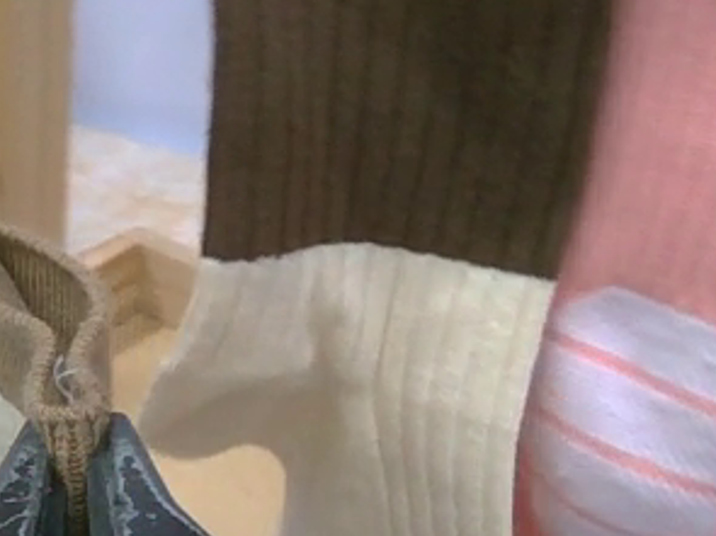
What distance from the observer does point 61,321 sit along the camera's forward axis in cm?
14.9

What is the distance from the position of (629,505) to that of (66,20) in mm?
334

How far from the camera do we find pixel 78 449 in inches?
4.74

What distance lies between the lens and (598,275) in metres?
0.192

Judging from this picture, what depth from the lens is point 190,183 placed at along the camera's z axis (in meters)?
0.764

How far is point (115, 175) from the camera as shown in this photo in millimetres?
761

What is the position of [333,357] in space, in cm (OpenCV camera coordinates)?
(-0.5, 1.6, 19.6)

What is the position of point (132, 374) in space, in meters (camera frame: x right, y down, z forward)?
(-0.122, 0.058, 0.554)

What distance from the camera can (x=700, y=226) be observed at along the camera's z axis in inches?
7.33

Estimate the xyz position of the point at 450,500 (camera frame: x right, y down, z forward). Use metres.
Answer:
(0.016, 0.043, 0.199)

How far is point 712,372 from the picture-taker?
19.2cm

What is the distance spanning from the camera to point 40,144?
0.454m

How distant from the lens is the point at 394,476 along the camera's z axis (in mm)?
202

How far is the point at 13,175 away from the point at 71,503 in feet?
1.201
